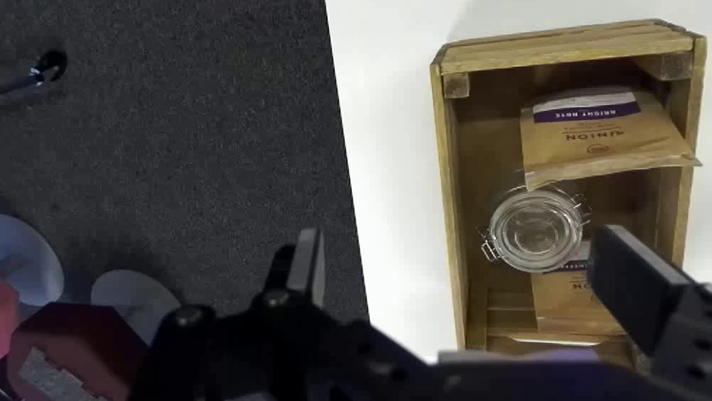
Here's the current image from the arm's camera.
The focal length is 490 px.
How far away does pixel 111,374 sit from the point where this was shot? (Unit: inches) Looks like 63.4 inches.
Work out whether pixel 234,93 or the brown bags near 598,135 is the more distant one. Probably pixel 234,93.
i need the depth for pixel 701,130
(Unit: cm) About 53.6 centimetres.
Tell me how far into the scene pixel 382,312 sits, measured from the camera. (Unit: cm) Its depth is about 75.3 centimetres.
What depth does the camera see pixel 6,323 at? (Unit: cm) Estimated at 176.2 centimetres.
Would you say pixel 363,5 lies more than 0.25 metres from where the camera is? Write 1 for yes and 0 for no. 1
